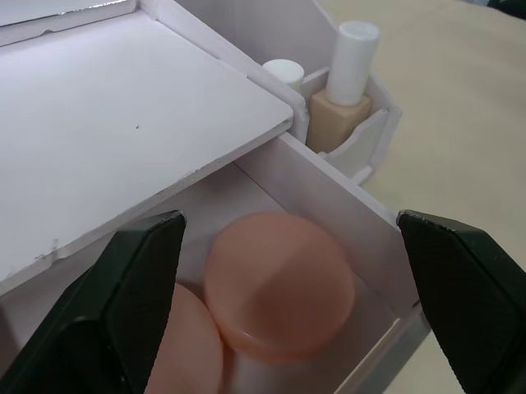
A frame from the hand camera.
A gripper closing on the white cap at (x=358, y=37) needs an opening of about 24 millimeters.
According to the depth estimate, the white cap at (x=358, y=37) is 193 millimeters from the camera.
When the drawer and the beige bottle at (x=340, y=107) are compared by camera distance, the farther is the beige bottle.
